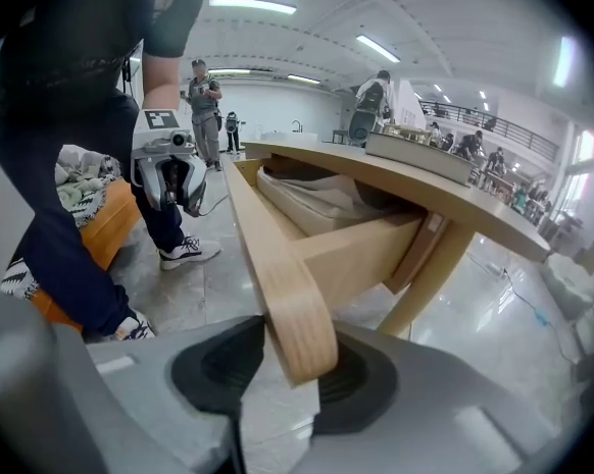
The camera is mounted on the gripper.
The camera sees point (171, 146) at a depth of 17.2 cm.
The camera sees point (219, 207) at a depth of 111.1 cm.
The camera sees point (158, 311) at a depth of 40.5 cm.
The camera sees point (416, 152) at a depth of 17.2 cm.
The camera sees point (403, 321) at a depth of 17.9 cm.
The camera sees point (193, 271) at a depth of 57.1 cm.
